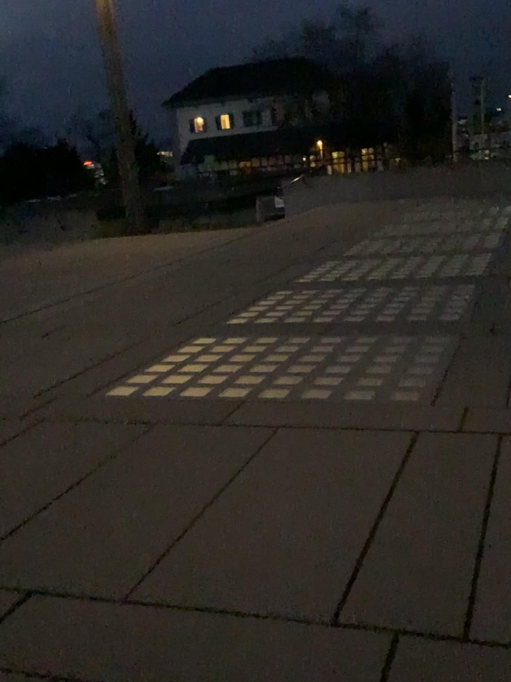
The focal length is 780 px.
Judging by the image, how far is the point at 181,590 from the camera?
2.68m

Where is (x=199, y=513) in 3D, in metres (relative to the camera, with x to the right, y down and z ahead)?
(-0.23, 0.72, 3.27)

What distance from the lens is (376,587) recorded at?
2.56 m

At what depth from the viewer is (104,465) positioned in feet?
12.8

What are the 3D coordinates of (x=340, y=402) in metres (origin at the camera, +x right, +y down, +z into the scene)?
(0.49, 0.36, 4.49)

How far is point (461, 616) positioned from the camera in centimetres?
234

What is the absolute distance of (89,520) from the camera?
10.8 feet

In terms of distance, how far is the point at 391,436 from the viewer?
3892mm

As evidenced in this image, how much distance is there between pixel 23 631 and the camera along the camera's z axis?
100 inches

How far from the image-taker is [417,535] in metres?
2.87

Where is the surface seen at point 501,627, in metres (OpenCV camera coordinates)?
(0.72, 0.84, 2.26)

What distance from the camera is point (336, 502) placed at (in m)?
3.24
